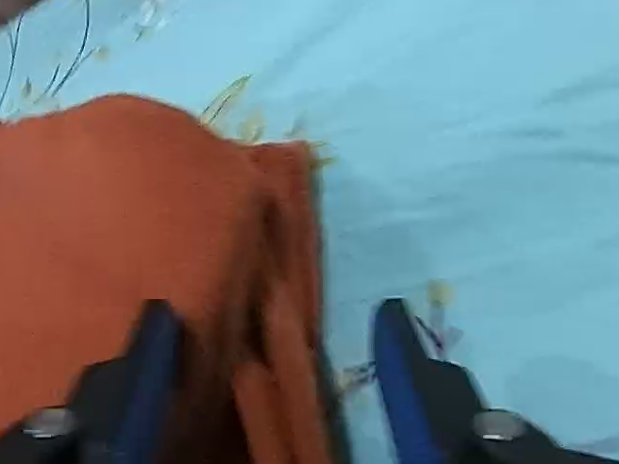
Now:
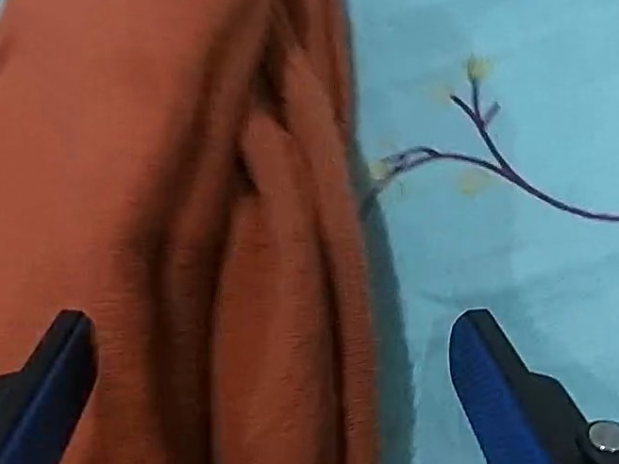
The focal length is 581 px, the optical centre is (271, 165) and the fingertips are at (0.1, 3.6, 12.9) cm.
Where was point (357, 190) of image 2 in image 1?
[323, 396]
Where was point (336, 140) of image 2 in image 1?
[306, 352]
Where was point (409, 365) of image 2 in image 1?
out of view
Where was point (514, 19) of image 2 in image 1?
[480, 242]
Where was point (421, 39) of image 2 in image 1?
[389, 258]
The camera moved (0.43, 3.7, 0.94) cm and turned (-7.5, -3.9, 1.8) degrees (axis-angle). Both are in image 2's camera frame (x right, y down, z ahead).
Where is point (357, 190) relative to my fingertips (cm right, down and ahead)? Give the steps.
In image 1: (323, 396)
Lens distortion: too large to triangulate
Depth by eye ~ 14.9 cm
Right of the camera = (x - centre x) * depth / focal length = (357 - 271) * 14.9 / 581 = 2.2 cm
Down from the camera = (y - centre y) * depth / focal length = (190 - 165) * 14.9 / 581 = 0.6 cm
From the fingertips = (right, down, depth) - fingertips = (2.2, 0.6, 14.9) - (0.1, 3.6, 12.9) = (2.1, -3.0, 2.0) cm
If I closed now, would that point be between the fingertips? no
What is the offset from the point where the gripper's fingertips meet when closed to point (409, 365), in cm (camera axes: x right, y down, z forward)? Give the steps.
In image 1: out of view, so can't triangulate
Depth by eye ~ 12.1 cm
Right of the camera ~ 3.1 cm
Down from the camera ~ 4.4 cm
From the fingertips = (right, down, depth) - fingertips = (3.1, 4.4, 12.1) - (0.1, 3.6, 12.9) = (3.0, 0.8, -0.8) cm
If I closed now, would that point be between the fingertips? maybe
